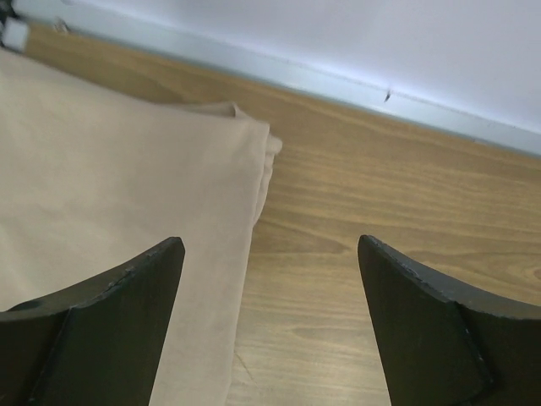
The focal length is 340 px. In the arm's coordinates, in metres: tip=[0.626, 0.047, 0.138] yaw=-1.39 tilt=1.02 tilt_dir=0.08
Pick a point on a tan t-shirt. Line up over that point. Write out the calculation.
Tan t-shirt: at (110, 170)
Where the gripper would land: (241, 245)
Error right in the image ≈ -0.089 m
Error up in the image ≈ 0.052 m
Image right, in the arm's axes = (cos(yaw), sin(yaw)) = (cos(-1.39), sin(-1.39)) = (0.180, -0.984)
Image up, in the arm's axes = (-sin(yaw), cos(yaw)) = (0.984, 0.180)
Move = error right × image right + error up × image up = -0.089 × (0.180, -0.984) + 0.052 × (0.984, 0.180) = (0.035, 0.097) m
Target = tip + move = (0.626, 0.047) + (0.035, 0.097) = (0.661, 0.144) m
Distance to move = √(0.035² + 0.097²) = 0.103 m
Lined up before the move (within 0.02 m)? 0.103 ≥ 0.02, so no
